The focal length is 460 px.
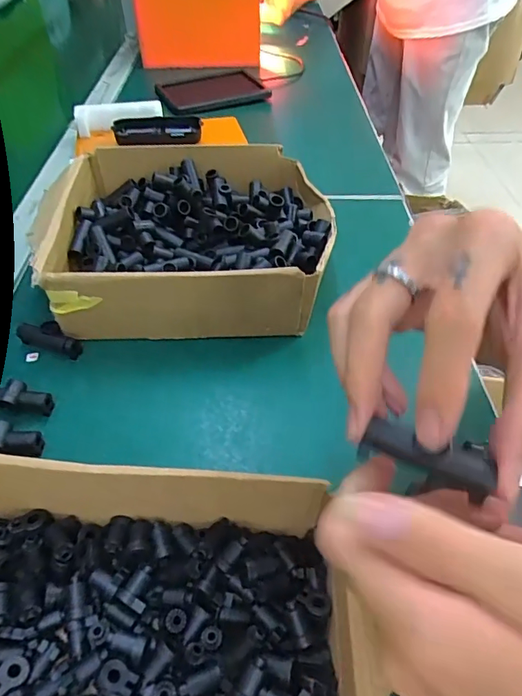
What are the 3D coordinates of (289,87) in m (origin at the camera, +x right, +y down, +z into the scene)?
(0.050, -0.453, 0.800)

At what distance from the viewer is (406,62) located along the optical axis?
3.309 feet

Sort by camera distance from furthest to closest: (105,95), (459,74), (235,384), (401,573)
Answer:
1. (459,74)
2. (105,95)
3. (235,384)
4. (401,573)

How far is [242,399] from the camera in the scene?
1.149 ft

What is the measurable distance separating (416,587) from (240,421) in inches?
8.04

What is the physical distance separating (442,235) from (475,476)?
0.093 metres

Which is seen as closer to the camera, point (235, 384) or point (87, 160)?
point (235, 384)

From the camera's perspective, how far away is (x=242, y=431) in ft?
1.077

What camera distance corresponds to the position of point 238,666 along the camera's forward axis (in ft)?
0.688

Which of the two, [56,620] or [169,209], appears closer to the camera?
[56,620]

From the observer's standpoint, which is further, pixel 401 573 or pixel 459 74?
pixel 459 74

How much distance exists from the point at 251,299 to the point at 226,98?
518 millimetres

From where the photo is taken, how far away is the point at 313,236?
407 millimetres

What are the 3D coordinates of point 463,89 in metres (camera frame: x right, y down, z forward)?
(0.452, -0.575, 1.024)

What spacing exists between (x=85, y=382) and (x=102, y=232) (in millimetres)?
138

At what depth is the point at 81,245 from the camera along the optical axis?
408 mm

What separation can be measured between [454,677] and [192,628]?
0.452ft

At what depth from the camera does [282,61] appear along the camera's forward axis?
88.9 cm

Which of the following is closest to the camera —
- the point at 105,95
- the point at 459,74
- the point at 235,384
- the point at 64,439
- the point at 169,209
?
the point at 64,439

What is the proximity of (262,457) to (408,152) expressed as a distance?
1087mm

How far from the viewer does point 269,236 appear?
0.402m

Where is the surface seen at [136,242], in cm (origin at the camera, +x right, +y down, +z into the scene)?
(-11.4, -9.6, 41.7)

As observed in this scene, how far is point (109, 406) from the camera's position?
13.72 inches
